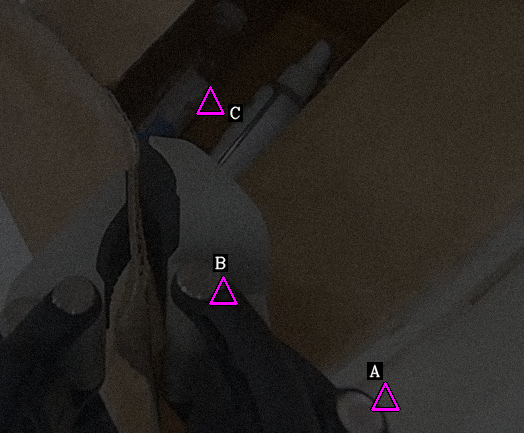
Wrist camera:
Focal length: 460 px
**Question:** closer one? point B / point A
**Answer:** point B

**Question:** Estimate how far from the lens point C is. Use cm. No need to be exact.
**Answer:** 39

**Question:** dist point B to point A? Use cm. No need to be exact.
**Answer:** 24

